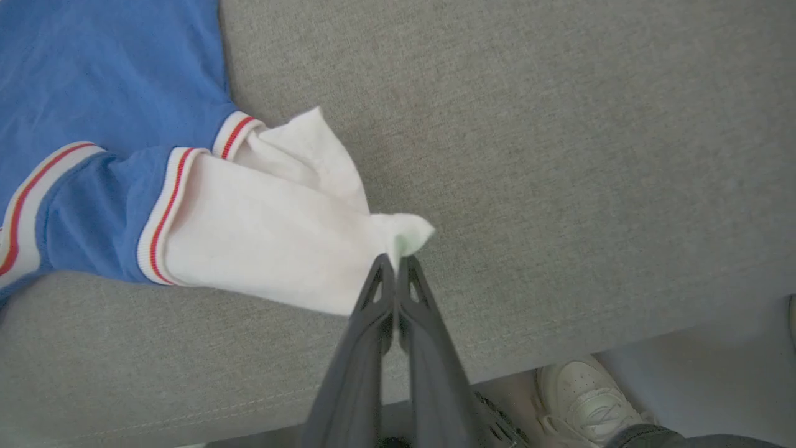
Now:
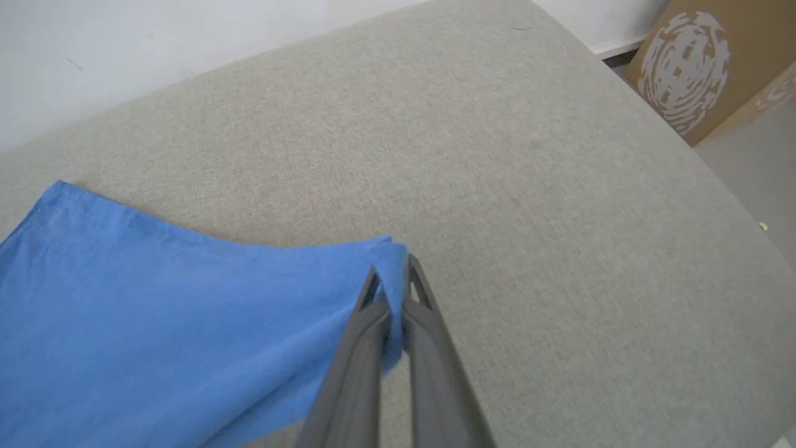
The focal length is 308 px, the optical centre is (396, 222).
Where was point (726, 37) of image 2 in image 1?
out of view
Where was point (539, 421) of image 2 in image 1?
[623, 110]
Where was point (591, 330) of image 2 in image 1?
[700, 15]
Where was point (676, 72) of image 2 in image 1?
out of view
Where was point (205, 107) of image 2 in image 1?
out of view
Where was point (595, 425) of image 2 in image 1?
[697, 120]
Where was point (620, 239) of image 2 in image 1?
out of view
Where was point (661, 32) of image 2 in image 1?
out of view
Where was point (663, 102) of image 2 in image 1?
out of view
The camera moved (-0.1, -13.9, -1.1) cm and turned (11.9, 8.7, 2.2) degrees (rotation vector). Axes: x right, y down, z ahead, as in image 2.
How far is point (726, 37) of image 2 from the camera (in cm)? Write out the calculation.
Match in image 1: out of view, so can't triangulate
Estimated depth ≈ 49.8 cm
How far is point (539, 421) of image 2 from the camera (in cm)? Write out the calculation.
Match in image 1: (623, 110)
Lens distortion: small
Corrected for the turn = (623, 110) rotated by (-11.9, -8.7, -2.2) degrees = (546, 178)
Shift in y = 178 − 421 = -243 px
Pixels from centre = 178 − 222 = -44 px
Depth = (focal length × move down − pixels from centre × move ahead) / shift = (308 × (-13.9) − (-44) × (-1.1)) / (-243) = (-4281.2 − 48.4) / (-243) = -4329.6 / (-243) = 17.8 cm
